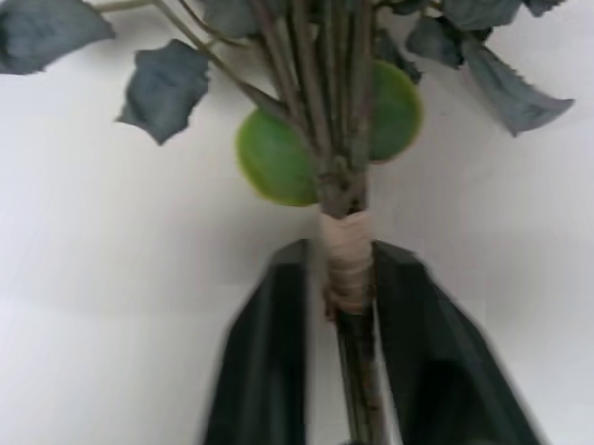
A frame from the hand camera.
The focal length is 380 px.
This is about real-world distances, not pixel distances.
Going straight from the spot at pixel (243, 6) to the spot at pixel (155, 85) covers 0.03 m.
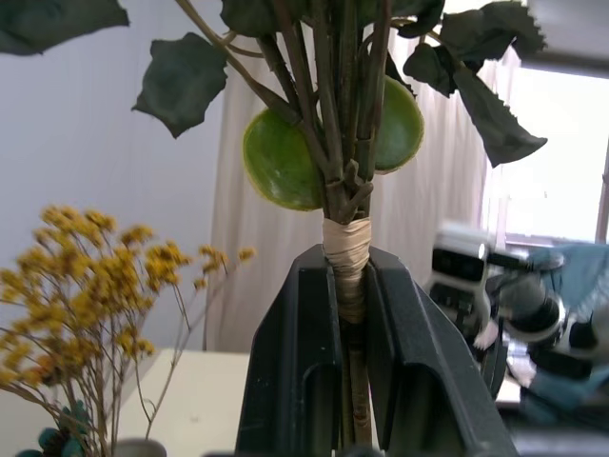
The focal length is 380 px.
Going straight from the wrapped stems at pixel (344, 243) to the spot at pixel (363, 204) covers 0.01 m.
